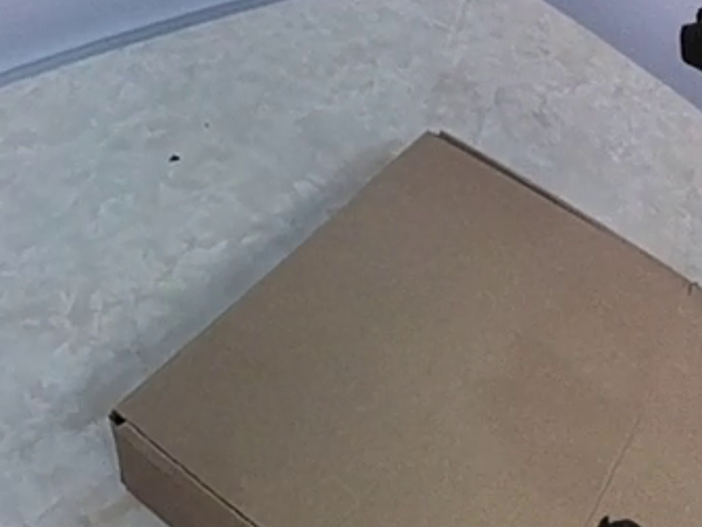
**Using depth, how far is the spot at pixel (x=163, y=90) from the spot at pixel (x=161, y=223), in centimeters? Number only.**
13.3

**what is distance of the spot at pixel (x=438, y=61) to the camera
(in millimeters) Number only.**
601

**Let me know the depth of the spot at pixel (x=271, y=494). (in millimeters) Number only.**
269

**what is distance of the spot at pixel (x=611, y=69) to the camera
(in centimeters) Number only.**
65.1

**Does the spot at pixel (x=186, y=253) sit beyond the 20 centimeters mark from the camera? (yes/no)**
yes

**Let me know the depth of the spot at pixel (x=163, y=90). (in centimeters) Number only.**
51.1

